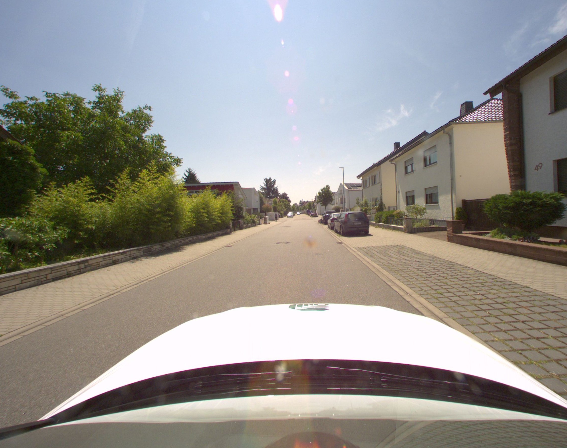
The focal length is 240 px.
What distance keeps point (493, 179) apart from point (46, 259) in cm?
2150

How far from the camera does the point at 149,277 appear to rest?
7005mm

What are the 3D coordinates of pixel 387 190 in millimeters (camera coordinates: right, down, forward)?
(12200, -3864, 27301)

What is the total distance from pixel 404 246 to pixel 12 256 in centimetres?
1320

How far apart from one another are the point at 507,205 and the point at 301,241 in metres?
8.91

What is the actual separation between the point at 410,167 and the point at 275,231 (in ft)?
44.4

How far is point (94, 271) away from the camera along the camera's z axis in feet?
25.8

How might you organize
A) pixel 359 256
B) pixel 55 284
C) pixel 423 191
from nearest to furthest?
1. pixel 55 284
2. pixel 359 256
3. pixel 423 191

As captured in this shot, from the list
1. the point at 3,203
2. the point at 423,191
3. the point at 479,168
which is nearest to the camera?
the point at 3,203

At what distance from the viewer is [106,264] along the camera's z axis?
8.54 m

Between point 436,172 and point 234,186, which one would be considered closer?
point 436,172

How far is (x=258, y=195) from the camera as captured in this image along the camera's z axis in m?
59.5

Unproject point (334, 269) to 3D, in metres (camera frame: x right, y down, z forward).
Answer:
(1.45, 1.24, 6.74)

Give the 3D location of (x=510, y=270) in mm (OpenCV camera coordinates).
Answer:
(5310, 1069, 5307)

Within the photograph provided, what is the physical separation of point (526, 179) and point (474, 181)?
4980mm

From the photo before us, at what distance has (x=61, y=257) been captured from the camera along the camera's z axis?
31.2 feet

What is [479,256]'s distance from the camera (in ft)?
22.5

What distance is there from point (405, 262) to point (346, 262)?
5.68 ft

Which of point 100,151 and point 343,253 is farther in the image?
point 100,151

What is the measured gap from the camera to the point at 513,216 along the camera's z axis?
709cm

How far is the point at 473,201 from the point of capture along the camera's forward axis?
1348 cm

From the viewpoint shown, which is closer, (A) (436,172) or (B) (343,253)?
(B) (343,253)

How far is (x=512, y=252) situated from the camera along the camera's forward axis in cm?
653
